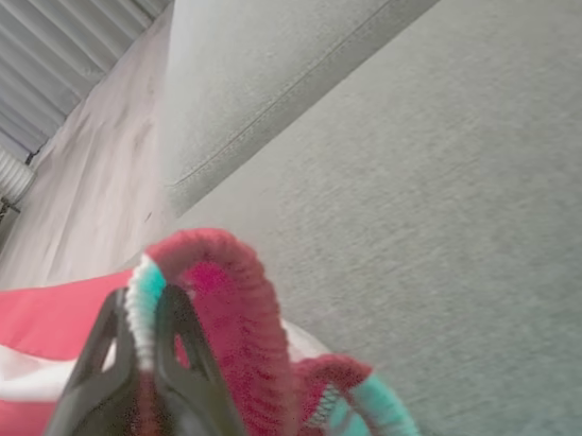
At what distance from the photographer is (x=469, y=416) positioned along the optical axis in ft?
0.498

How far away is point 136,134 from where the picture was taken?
6.888 feet

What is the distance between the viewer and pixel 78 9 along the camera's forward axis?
10.871 ft

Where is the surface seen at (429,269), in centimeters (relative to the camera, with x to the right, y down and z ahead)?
(4.4, 1.8, 19.0)

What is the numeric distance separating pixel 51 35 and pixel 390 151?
3722 millimetres

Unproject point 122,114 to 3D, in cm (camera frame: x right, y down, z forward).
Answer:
(-80.5, -51.7, 249.7)

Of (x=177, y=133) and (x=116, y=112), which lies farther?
(x=116, y=112)

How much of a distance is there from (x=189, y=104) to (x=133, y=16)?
125.41 inches

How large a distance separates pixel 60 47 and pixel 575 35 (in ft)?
12.367

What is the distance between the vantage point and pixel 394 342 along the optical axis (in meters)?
0.180

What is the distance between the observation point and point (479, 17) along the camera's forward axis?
0.926ft

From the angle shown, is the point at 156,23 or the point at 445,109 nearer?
the point at 445,109

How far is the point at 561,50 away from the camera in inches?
8.79

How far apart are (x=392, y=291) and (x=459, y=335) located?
0.031 m

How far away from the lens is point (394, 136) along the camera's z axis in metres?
0.255

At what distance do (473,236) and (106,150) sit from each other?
230.2cm

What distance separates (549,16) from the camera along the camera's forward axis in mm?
244

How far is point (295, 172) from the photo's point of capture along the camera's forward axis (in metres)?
0.296

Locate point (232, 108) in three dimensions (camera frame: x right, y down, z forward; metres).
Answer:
(-0.057, -0.106, 0.525)

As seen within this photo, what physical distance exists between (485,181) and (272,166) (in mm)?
151

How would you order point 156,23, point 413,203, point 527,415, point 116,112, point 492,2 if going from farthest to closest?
point 156,23
point 116,112
point 492,2
point 413,203
point 527,415

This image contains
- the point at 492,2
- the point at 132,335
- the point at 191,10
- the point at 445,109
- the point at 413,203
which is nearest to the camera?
the point at 132,335

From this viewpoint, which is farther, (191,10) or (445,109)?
(191,10)
